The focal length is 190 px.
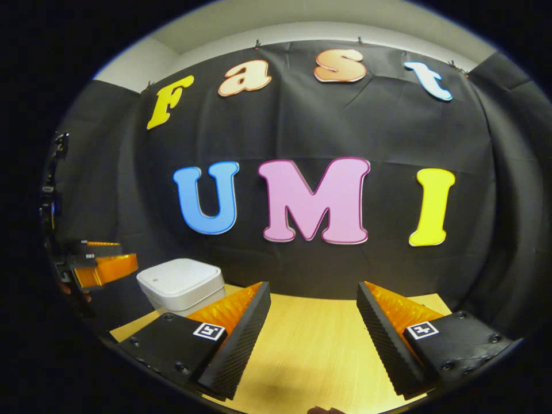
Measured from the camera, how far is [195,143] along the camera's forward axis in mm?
652

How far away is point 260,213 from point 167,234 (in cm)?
56.6

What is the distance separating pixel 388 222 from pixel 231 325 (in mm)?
563

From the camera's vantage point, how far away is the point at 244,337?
7.5cm

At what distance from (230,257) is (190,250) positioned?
237 mm

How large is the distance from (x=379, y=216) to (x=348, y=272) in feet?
0.854

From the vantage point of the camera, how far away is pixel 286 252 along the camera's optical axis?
0.643 meters

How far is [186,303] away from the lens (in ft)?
1.123

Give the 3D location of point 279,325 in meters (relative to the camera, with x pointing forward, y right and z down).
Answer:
(0.530, -0.007, 0.481)

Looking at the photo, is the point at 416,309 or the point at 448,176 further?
the point at 448,176

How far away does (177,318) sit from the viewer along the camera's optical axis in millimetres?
73

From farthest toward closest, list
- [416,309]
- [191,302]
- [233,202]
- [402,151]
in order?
[233,202] > [402,151] > [191,302] > [416,309]

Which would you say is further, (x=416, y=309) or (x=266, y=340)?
(x=266, y=340)

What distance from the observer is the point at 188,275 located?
0.424 metres

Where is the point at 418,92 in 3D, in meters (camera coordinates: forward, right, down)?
(0.378, 0.481, -0.486)

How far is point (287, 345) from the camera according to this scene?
1.394ft

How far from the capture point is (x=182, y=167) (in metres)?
0.709

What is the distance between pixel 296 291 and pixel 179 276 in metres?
0.480

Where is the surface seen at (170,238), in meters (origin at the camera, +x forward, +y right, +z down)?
(0.831, -0.559, 0.176)

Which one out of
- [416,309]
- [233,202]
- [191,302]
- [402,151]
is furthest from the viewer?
[233,202]

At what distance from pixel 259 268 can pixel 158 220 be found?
1.984 feet

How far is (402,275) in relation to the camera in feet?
1.667
